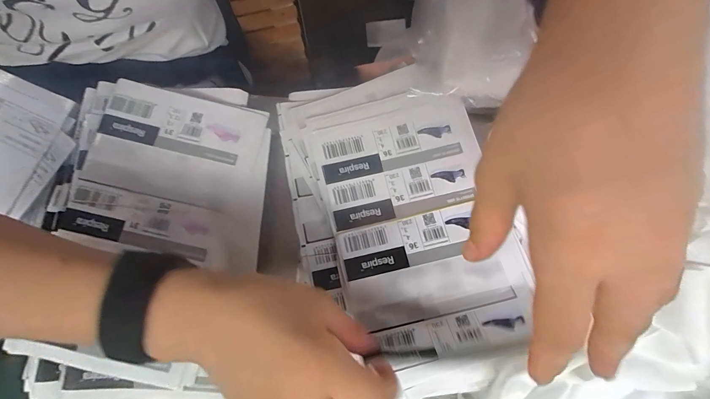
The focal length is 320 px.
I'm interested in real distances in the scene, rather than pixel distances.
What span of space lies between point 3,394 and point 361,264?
388mm

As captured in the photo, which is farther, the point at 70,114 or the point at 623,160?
the point at 70,114

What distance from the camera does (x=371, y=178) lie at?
0.291m

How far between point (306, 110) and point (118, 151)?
16.9 centimetres

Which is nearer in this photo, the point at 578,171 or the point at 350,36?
the point at 578,171

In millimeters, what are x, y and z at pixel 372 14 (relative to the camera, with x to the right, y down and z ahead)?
(69, -710, 1239)

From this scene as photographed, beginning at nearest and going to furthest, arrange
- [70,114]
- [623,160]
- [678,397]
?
[623,160] → [678,397] → [70,114]

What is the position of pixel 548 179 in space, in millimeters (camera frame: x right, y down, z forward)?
(70, -7, 116)

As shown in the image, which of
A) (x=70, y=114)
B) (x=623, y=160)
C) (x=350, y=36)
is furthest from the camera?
(x=350, y=36)

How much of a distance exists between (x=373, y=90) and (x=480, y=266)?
0.191m

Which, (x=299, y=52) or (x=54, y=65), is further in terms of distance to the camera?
(x=299, y=52)

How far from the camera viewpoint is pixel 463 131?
297 millimetres

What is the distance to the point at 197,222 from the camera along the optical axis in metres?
0.275

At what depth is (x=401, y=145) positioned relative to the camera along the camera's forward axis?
297 mm

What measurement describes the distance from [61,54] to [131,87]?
2.12 inches

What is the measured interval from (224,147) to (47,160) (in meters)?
0.160

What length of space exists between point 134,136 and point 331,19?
1161 mm

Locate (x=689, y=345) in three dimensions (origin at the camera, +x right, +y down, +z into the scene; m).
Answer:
(0.245, 0.107, 0.237)

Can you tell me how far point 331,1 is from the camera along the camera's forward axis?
123.9 cm

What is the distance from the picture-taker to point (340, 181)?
291 mm

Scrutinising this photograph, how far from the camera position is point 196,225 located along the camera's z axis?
0.899ft

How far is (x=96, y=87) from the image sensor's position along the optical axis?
314 mm

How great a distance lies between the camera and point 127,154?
285mm
